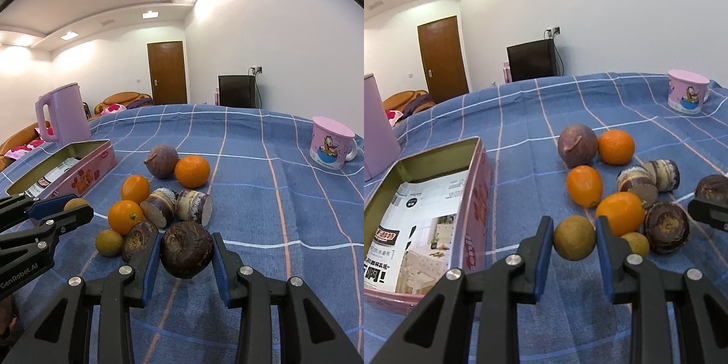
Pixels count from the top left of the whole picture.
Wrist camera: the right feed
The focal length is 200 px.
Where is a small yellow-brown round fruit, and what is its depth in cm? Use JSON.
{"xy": [574, 237], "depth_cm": 10.5}
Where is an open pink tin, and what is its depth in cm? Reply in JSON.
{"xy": [474, 209], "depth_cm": 15.4}
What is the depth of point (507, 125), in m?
0.366
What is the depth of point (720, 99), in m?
0.369
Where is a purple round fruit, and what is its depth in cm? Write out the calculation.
Location: (576, 145)
Opposite edges: (557, 150), (597, 141)
Size in the image = √((597 − 557)² + (150 − 141)²) = 41 px
Physical size ≈ 4.6 cm
Depth = focal length × physical size ÷ size in the image = 200 × 4.6 ÷ 41 = 22.4 cm
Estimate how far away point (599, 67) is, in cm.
133.1
